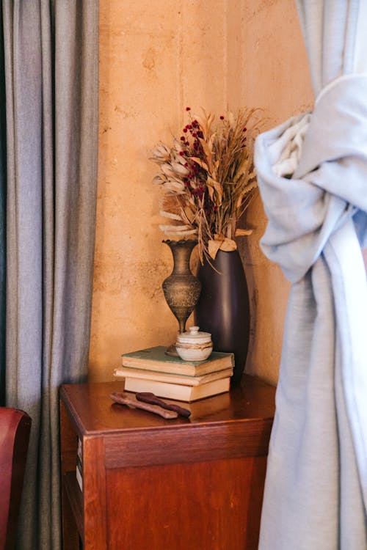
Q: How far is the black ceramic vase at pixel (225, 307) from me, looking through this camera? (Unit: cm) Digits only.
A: 195.6
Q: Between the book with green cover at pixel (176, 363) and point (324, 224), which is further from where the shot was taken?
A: book with green cover at pixel (176, 363)
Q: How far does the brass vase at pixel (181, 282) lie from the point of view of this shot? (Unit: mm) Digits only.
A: 1956
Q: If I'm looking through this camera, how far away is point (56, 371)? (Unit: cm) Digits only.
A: 202.4
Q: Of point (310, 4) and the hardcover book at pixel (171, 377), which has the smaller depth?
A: point (310, 4)
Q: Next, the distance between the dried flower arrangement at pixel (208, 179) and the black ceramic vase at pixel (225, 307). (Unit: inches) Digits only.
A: 11.0
